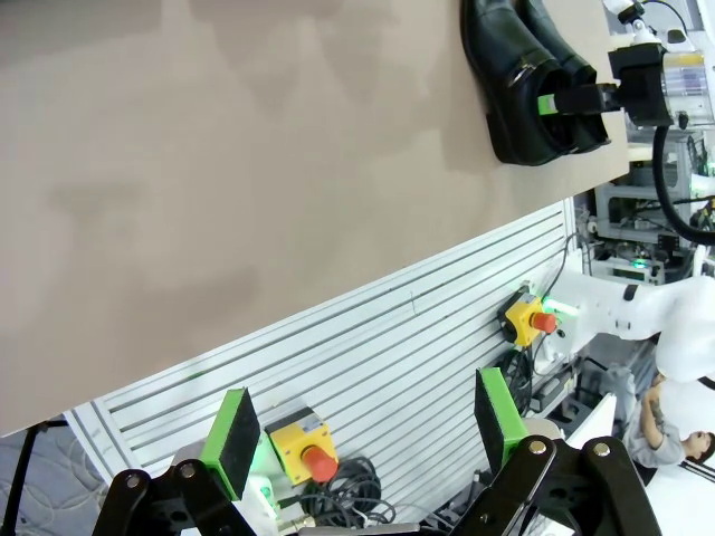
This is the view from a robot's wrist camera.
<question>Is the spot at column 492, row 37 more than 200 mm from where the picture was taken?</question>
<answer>yes</answer>
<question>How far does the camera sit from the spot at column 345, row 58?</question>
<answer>363 mm</answer>
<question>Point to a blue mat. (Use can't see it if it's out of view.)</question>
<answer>can't see it</answer>
